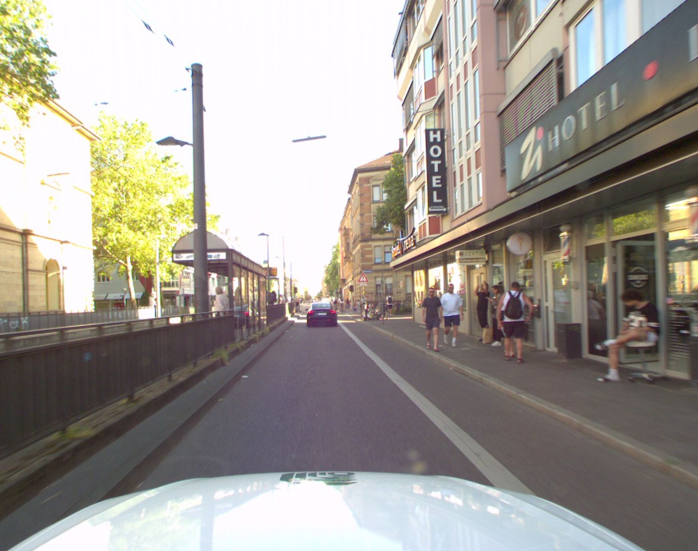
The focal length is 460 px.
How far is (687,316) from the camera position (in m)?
7.55

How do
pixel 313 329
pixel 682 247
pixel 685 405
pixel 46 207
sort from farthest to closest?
pixel 46 207
pixel 313 329
pixel 682 247
pixel 685 405

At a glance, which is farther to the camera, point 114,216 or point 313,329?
point 114,216

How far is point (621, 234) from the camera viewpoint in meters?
8.77

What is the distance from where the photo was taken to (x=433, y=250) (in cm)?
1797

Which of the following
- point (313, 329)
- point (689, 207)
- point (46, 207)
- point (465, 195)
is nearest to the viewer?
point (689, 207)

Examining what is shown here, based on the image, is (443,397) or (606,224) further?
(606,224)

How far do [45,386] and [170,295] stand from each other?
67912 millimetres

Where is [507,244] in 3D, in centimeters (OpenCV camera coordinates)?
(387, -73, 1175)

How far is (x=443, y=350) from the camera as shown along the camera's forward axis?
12.9 m

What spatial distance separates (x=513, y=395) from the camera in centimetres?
727

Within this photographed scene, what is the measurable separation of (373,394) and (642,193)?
5568mm

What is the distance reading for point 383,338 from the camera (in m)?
19.1

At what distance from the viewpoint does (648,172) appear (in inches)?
262

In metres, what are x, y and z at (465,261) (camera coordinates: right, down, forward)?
(3.63, -0.40, 14.93)

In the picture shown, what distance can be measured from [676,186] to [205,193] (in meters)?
8.44

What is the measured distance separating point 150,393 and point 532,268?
9.67 metres

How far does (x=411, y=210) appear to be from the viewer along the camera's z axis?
26.7 meters

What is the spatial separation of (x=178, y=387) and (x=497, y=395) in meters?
4.95

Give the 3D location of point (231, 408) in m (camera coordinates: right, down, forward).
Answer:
(-1.78, 1.97, 6.64)

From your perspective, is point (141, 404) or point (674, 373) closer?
point (141, 404)

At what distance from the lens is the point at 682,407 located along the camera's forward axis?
5923 millimetres

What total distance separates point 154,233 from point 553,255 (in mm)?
40769
